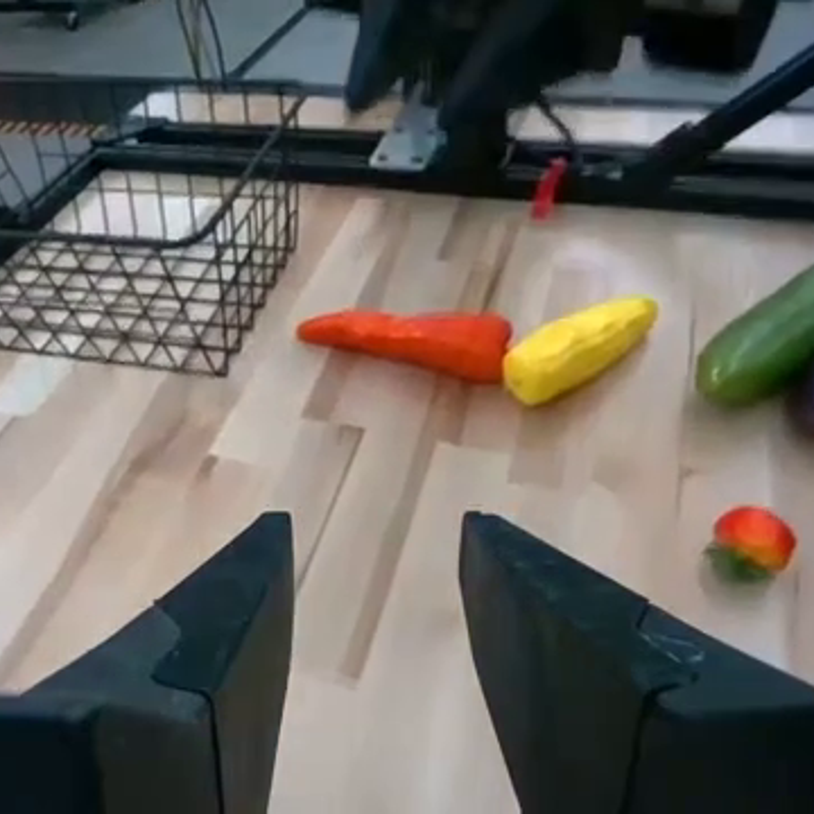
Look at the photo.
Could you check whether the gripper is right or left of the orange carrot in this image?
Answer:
left
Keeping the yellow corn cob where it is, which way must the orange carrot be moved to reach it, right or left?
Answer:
right
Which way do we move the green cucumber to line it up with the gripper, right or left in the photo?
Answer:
left
